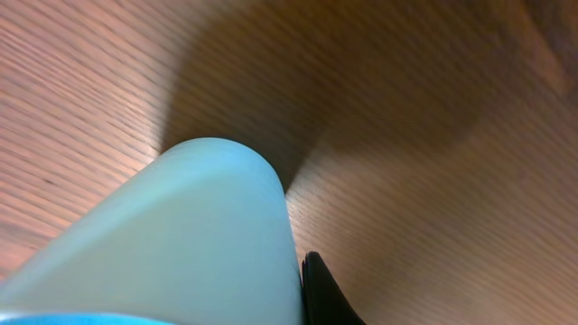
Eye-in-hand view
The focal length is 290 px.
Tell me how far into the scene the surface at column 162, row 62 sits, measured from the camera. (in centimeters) The depth is 10.5 cm.
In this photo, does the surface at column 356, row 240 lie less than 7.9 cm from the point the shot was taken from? No
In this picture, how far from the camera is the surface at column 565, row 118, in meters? About 0.112 m.
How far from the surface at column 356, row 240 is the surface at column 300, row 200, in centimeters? That's roughly 3.8 cm.
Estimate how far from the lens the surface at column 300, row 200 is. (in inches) Close to 5.3 in.
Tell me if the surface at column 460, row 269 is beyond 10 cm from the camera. Yes
